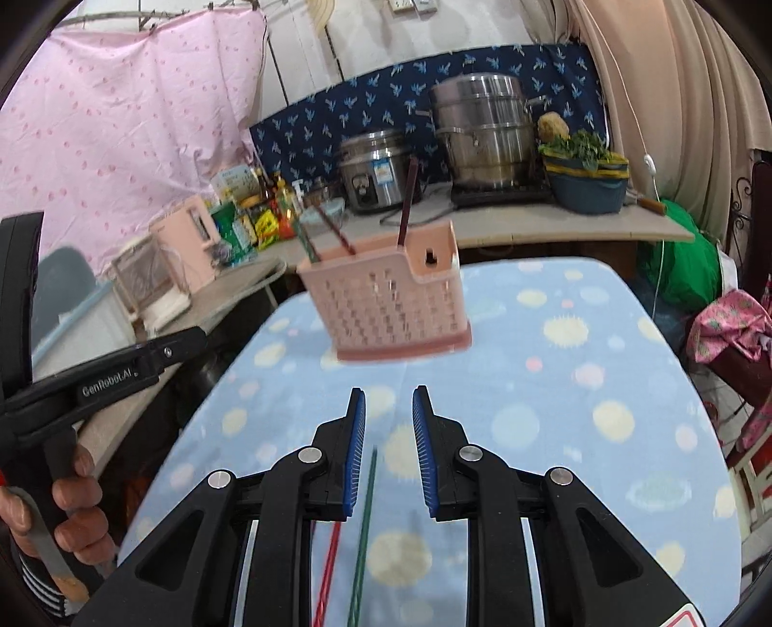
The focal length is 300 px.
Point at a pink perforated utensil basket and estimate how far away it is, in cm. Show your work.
Location: (390, 301)
Opposite edges: (318, 313), (461, 283)
Apparent size = √((461 − 318)² + (313 − 283)²) = 146 px
Physical size ≈ 18.1 cm
Distance from the camera = focal length × physical size ÷ apparent size = 300 × 18.1 ÷ 146 = 37.2 cm
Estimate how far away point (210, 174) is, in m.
0.943
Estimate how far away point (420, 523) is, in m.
0.207
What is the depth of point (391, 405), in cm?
32.5
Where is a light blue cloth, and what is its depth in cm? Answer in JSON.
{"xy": [567, 375], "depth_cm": 28.1}
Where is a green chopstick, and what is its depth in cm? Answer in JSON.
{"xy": [368, 506], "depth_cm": 23.2}
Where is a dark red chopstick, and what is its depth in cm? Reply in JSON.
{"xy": [336, 527], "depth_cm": 21.8}
